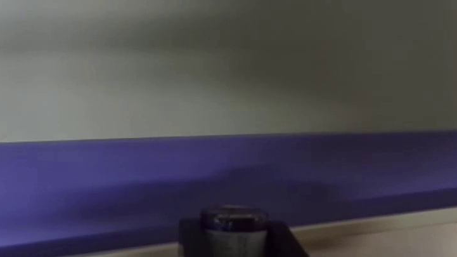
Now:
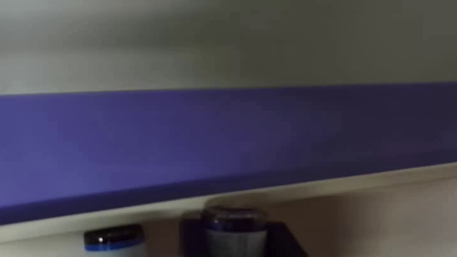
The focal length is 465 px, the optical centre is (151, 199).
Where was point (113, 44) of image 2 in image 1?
[108, 98]
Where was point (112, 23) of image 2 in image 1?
[107, 78]
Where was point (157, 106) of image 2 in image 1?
[148, 155]
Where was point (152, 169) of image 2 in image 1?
[142, 214]
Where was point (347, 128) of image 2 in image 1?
[326, 177]
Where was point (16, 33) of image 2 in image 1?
[17, 87]
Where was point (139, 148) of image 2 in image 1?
[130, 194]
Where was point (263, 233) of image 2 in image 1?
on the gripper
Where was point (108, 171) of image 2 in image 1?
[101, 216]
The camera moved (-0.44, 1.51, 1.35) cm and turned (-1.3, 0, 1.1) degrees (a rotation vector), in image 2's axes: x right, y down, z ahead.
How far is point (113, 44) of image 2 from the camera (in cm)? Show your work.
Same point in image 1: (108, 98)
Lens distortion: small
Without the rotation = (108, 98) rotated by (1.3, 0, -1.1) degrees = (106, 88)
Shift in y = 88 - 44 = 44 px
Pixels from centre = 88 - 199 = -111 px
Depth = (focal length * move down - pixels from centre * move ahead) / shift = (465 * 1.51 - (-111) * 1.35) / 44 = (702.15 - (-149.85)) / 44 = 852 / 44 = 19.4 cm
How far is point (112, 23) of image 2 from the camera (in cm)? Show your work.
Same point in image 1: (107, 78)
Lens distortion: small
Without the rotation = (107, 78) rotated by (1.3, 0, -1.1) degrees = (104, 68)
Shift in y = 68 - 23 = 45 px
Pixels from centre = 68 - 199 = -131 px
Depth = (focal length * move down - pixels from centre * move ahead) / shift = (465 * 1.51 - (-131) * 1.35) / 45 = (702.15 - (-176.85)) / 45 = 879 / 45 = 19.5 cm
